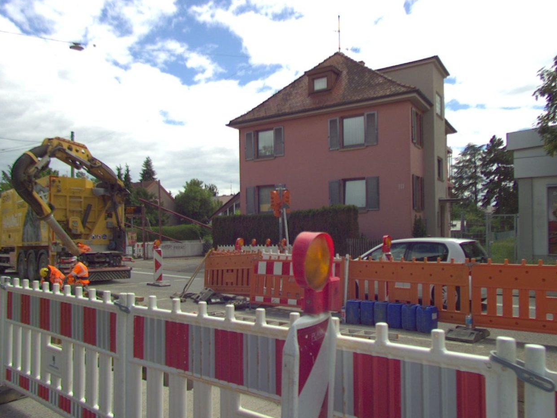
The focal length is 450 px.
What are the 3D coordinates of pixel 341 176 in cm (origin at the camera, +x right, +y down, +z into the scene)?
(294, -148, 2139)

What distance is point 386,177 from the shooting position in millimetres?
20306

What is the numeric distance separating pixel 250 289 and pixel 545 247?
498 inches

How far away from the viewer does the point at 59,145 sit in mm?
13063

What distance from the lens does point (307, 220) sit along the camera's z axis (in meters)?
18.8

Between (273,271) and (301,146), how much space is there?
14187mm

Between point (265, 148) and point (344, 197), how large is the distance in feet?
17.2

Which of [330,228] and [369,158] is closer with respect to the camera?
[330,228]

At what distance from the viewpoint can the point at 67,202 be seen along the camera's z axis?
15.4 meters

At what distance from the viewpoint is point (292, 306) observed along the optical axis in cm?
863

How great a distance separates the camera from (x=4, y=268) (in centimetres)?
1926

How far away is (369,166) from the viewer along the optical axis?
20721 mm

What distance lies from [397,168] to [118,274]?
12446 mm

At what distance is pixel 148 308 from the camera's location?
33.7ft

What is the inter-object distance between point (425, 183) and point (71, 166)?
1572 centimetres

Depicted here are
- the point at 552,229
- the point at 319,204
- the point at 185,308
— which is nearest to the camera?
the point at 185,308

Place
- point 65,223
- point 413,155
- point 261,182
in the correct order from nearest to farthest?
point 65,223 → point 413,155 → point 261,182

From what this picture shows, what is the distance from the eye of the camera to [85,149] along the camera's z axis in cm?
1417

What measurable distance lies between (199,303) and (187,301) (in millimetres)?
853

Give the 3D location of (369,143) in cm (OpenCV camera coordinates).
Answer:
(408, -290, 2073)

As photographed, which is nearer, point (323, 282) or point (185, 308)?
point (323, 282)

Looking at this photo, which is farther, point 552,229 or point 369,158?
point 369,158

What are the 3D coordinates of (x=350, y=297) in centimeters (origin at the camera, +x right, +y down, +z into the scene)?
(131, 157, 812)
